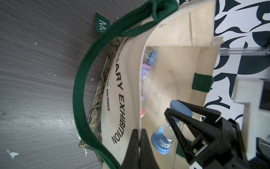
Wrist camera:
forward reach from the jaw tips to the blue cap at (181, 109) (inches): 3
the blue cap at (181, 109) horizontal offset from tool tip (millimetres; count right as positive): +83
